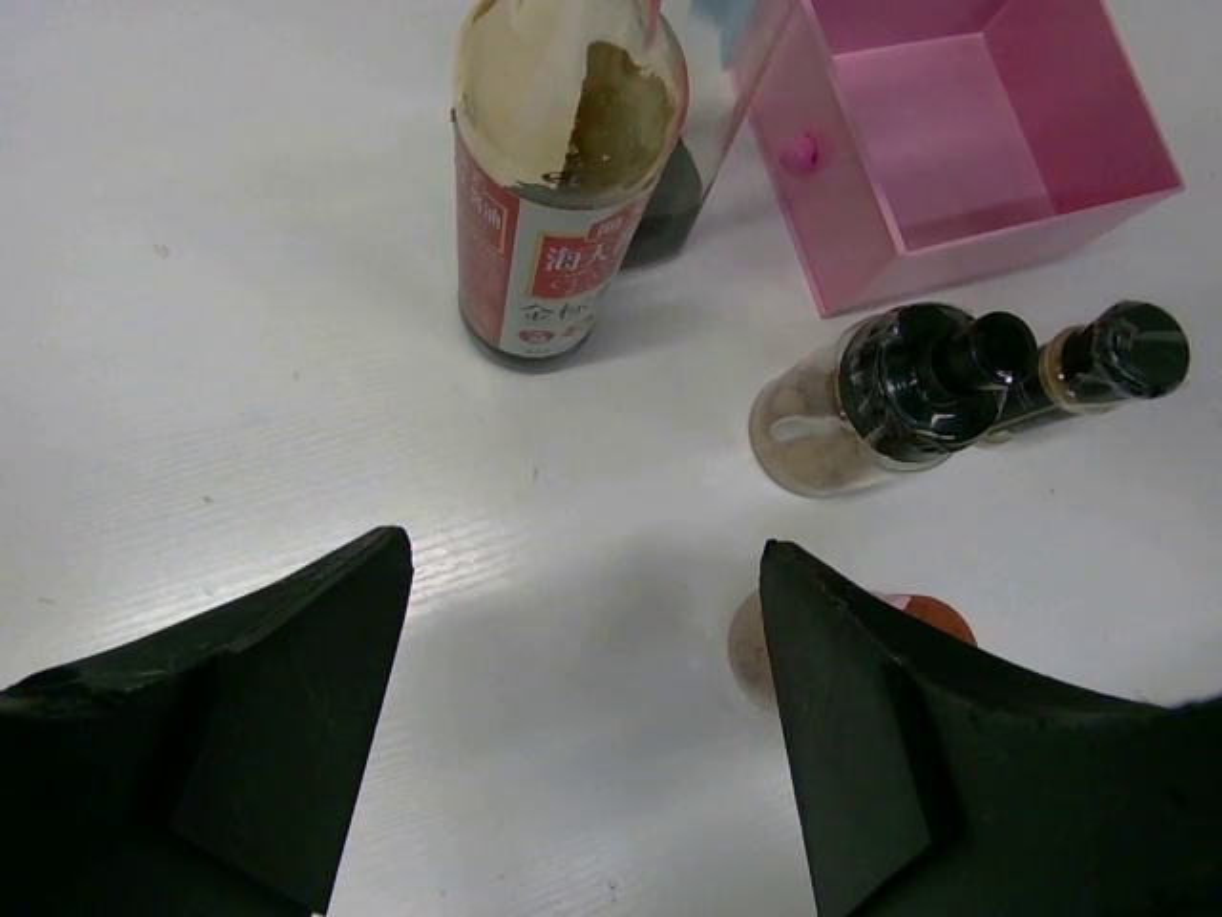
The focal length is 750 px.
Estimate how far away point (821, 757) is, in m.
0.10
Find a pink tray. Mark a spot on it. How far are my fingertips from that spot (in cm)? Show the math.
Where the fingertips would meet: pixel (580, 549), depth ≈ 14.9 cm
Pink tray: pixel (948, 142), depth ≈ 42.4 cm
Ahead = object depth - fingertip depth = 42.4 - 14.9 = 27.5 cm
Right of the fingertips ≈ 19.8 cm
Down from the fingertips ≈ -20.1 cm
Distance = sqrt(ahead^2 + right^2 + down^2) = sqrt(27.5^2 + 19.8^2 + (-20.1)^2) = 39.4 cm
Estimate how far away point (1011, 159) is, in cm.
43.1
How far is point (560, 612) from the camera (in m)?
0.34
